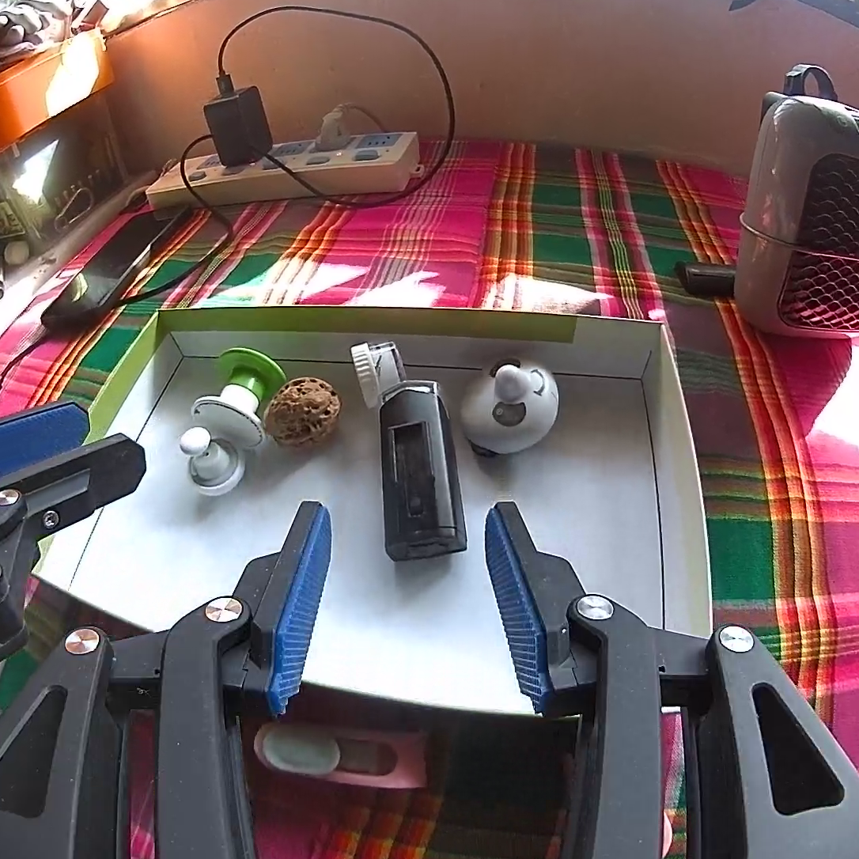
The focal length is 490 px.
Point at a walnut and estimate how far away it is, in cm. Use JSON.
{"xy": [303, 414], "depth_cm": 18.4}
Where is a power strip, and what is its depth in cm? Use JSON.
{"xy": [368, 164], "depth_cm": 34.0}
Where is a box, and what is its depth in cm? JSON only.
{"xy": [606, 493], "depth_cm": 17.2}
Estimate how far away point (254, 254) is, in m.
0.32
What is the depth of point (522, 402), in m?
0.18
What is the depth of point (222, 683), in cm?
6.4
